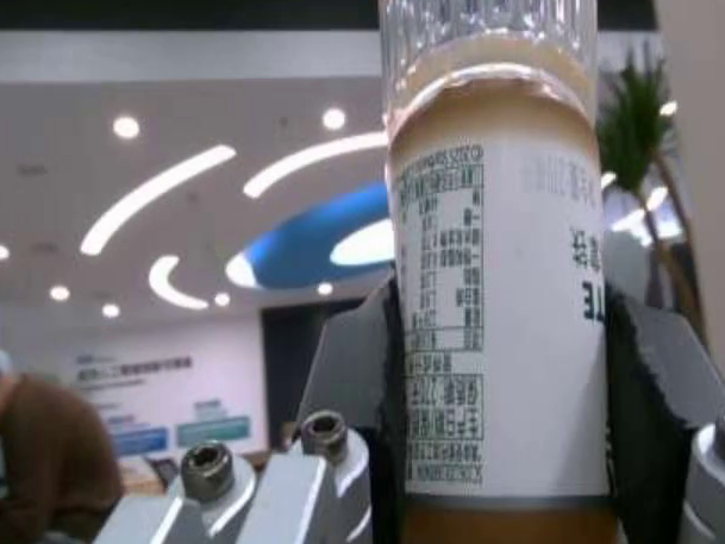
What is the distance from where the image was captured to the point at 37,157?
423.4cm

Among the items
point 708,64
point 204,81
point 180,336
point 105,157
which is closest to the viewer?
point 708,64

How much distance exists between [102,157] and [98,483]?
2680mm

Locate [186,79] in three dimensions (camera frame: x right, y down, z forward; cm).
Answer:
(-106.2, -88.4, 382.2)

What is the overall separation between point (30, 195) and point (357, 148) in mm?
2380

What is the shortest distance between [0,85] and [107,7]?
2.180 ft

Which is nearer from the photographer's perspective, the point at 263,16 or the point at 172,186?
the point at 263,16

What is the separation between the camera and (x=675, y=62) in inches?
84.18

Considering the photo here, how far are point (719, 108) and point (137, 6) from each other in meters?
3.213

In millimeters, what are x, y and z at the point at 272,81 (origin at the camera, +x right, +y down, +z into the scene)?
(-566, -924, 3962)

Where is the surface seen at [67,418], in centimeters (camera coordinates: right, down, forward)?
(-97.0, 37.2, 206.2)

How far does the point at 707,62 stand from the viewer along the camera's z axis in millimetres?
1992

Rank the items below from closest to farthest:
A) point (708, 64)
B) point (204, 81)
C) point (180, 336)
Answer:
point (708, 64) < point (204, 81) < point (180, 336)

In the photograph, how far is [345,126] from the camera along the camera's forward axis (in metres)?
4.502

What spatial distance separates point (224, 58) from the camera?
12.673 ft

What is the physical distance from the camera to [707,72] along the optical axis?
1.996 metres

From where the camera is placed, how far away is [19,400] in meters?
2.011

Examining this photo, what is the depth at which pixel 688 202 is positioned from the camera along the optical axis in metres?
2.153

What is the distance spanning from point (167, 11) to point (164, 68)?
0.820 ft

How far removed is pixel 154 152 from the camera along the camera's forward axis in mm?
4415

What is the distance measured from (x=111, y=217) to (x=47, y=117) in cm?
116.4

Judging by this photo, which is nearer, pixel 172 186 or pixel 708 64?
pixel 708 64
